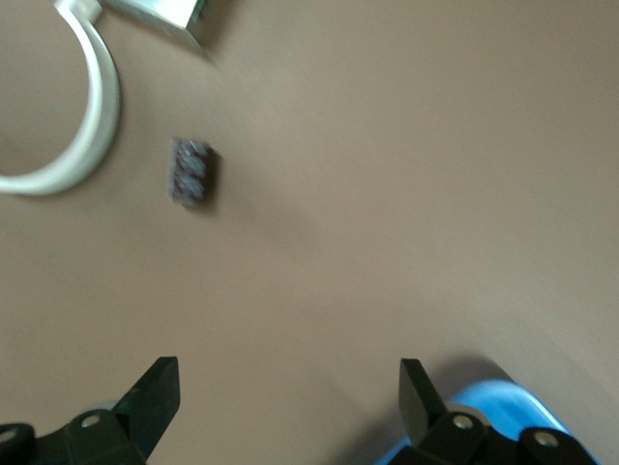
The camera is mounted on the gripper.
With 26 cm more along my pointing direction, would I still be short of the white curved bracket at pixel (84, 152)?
No.
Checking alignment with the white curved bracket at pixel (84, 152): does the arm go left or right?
Looks like left.
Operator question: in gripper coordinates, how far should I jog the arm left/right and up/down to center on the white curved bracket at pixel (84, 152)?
Go 17.8 cm left and 11.8 cm up.
